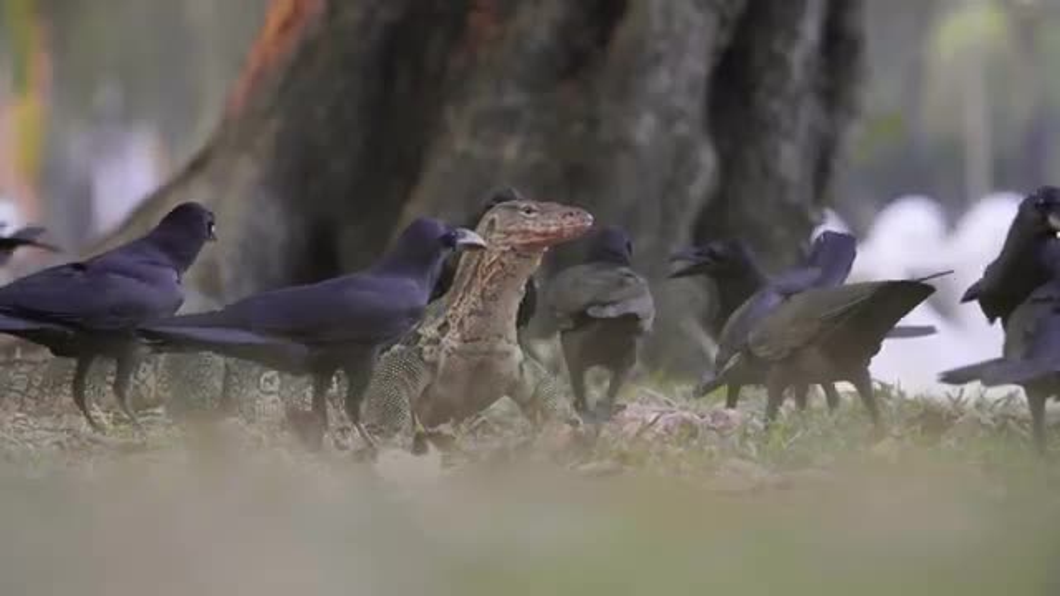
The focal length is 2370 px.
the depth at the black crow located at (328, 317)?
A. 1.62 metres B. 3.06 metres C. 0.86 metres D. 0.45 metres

B.

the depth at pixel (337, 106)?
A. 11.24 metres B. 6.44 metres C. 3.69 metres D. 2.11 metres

C.

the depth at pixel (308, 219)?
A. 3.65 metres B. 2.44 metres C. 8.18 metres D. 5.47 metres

A.

